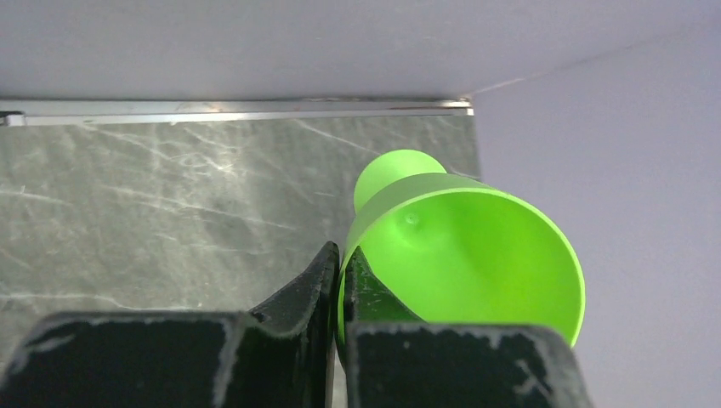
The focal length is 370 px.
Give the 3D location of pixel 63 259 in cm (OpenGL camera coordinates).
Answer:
(-24.9, -4.5, -30.5)

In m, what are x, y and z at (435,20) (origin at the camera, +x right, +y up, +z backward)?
(0.060, 0.146, -0.286)

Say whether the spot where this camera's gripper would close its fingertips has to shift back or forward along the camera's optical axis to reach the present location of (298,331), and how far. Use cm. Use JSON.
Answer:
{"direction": "back", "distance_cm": 8.5}

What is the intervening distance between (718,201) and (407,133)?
1.306 ft

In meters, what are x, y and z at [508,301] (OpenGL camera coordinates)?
(0.062, -0.039, -0.152)

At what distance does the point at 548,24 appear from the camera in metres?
0.34

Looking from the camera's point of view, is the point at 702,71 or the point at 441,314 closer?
the point at 441,314

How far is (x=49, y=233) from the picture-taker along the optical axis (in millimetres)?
300

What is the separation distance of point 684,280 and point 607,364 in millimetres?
176

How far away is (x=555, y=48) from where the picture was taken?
1.406 feet

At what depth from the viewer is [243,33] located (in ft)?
0.83

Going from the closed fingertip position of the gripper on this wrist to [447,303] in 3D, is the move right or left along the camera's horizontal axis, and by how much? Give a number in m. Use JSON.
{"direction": "right", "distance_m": 0.047}

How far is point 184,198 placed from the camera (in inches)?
14.33

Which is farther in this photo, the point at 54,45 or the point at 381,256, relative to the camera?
the point at 54,45

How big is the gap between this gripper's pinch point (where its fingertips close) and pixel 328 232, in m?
0.32

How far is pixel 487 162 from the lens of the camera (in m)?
0.67

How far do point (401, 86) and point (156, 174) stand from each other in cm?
31.7

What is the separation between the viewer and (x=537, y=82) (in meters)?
0.58

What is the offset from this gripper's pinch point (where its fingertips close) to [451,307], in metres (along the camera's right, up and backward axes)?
(0.048, -0.029, -0.019)

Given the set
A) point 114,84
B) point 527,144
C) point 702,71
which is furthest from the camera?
point 527,144

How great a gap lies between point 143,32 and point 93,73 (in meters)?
0.08

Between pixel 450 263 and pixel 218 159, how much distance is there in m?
0.29

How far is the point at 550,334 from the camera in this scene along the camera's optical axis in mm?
34

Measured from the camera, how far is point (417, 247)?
193 mm

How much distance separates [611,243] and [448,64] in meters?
0.37

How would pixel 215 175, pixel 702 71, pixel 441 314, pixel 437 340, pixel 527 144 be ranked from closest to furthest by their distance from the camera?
pixel 437 340 → pixel 441 314 → pixel 215 175 → pixel 702 71 → pixel 527 144

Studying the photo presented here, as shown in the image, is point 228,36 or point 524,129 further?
point 524,129
